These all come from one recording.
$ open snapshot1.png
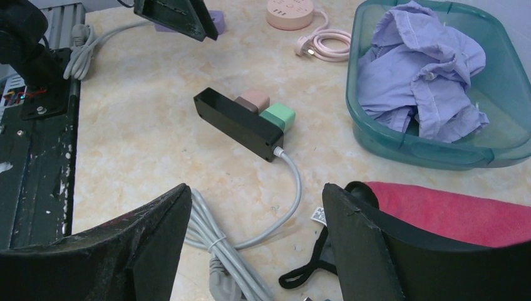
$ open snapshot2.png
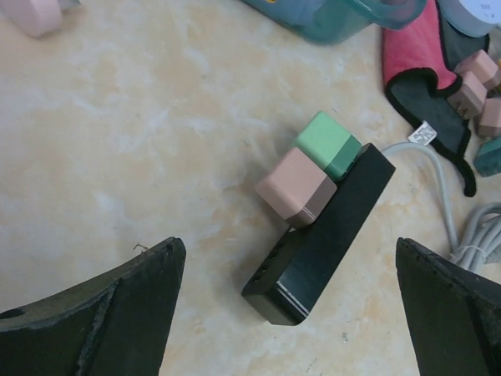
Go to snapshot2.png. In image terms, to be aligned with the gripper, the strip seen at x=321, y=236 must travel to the left.
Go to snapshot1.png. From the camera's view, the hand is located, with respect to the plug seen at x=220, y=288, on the right.
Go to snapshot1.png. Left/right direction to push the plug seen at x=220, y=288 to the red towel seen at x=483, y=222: right.
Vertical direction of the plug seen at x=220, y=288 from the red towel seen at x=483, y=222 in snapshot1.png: down
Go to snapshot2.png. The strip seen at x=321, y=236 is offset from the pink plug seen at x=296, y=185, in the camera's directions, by 1.7 cm to the right, 3.4 cm down and 0.3 cm back.
